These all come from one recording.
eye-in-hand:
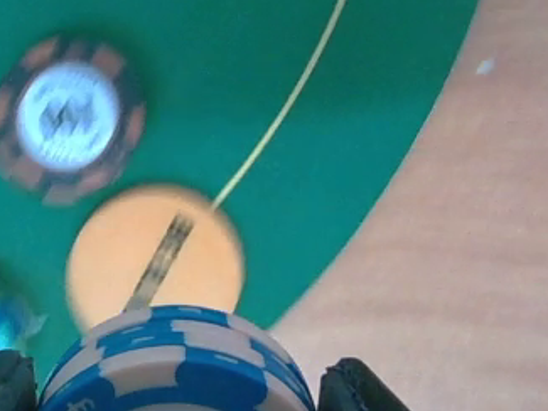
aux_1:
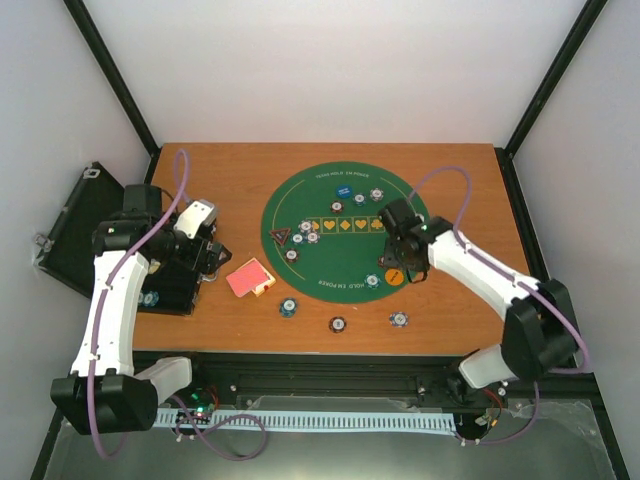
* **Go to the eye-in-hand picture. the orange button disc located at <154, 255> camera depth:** 18.4 centimetres
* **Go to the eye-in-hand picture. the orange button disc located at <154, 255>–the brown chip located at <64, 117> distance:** 4.6 centimetres
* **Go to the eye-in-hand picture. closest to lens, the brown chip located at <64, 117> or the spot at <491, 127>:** The brown chip located at <64, 117>
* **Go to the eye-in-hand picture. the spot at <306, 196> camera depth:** 19.2 centimetres
